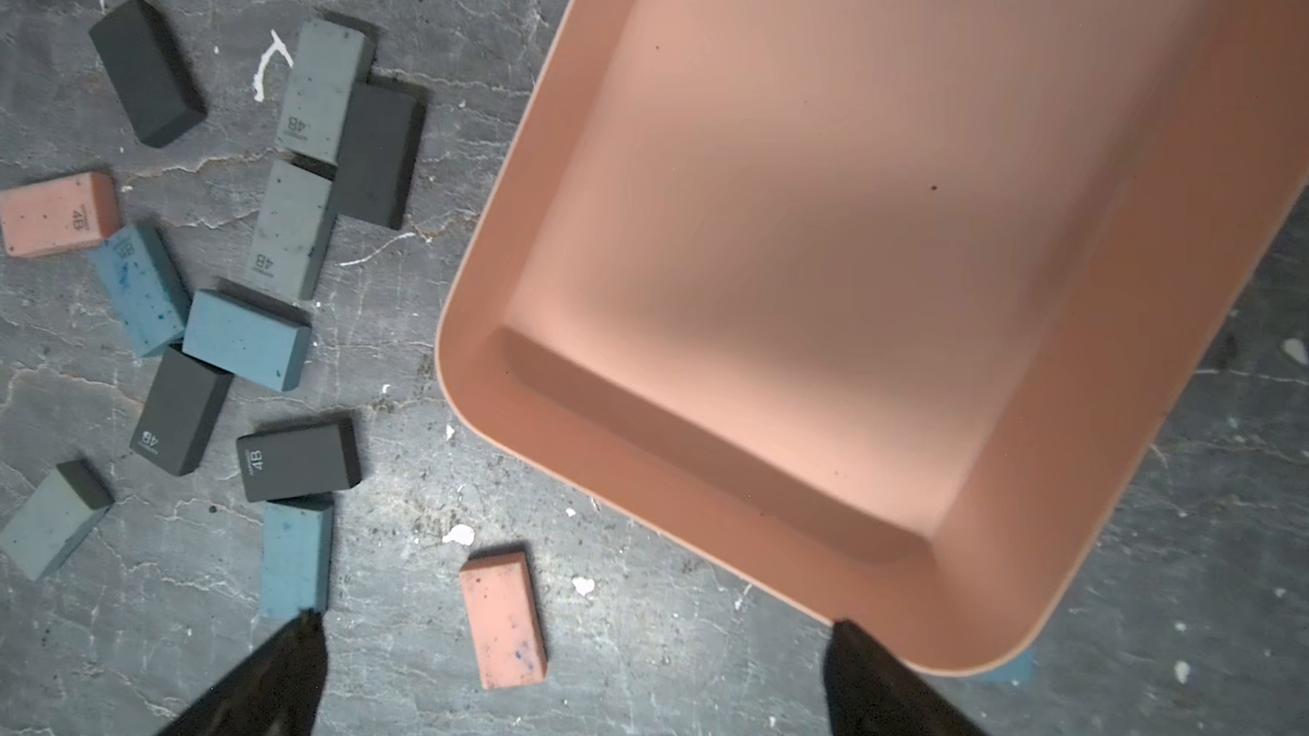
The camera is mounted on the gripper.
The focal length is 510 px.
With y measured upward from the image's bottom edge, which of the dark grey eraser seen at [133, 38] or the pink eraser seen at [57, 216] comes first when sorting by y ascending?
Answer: The pink eraser.
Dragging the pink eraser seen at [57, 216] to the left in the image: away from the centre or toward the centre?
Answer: Away from the centre.
